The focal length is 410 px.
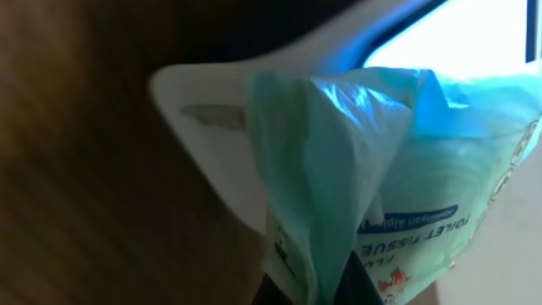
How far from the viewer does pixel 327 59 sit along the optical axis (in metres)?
0.10

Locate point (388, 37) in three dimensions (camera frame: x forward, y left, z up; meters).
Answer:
(0.110, -0.033, 0.032)

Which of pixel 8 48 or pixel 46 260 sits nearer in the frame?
pixel 8 48

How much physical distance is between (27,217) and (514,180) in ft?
0.88

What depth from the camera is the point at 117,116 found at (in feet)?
0.47

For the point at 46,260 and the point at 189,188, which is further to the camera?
the point at 189,188

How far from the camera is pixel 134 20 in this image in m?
0.14

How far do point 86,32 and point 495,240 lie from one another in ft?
1.04

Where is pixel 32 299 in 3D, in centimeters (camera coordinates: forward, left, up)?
(13.7, 7.5, -4.6)

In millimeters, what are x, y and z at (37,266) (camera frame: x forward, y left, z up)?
(136, 73, -36)

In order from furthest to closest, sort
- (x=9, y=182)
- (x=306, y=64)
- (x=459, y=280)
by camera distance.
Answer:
1. (x=459, y=280)
2. (x=9, y=182)
3. (x=306, y=64)

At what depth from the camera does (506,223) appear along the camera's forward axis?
29.3 centimetres

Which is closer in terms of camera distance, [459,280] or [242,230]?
[242,230]

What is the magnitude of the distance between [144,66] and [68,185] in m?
0.05

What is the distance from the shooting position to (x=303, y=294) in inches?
2.92

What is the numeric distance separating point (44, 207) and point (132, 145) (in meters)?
0.03

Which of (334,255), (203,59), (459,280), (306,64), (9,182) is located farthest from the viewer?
(459,280)

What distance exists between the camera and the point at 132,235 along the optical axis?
158 mm

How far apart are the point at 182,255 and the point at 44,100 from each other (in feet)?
0.27

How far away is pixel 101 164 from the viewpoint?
0.14 meters

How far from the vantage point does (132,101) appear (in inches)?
5.71

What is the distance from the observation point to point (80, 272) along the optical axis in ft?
0.48
